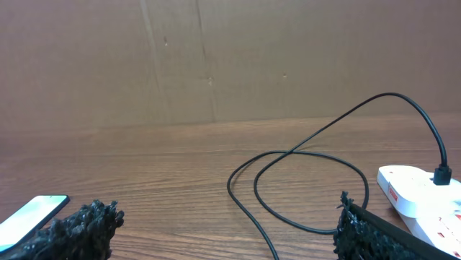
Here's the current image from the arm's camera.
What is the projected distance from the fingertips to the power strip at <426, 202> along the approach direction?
12.9 cm
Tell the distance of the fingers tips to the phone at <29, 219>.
44.6 cm
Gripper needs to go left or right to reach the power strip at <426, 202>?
right
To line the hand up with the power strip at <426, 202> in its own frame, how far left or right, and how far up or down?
right by 21.9 cm and down by 10.9 cm
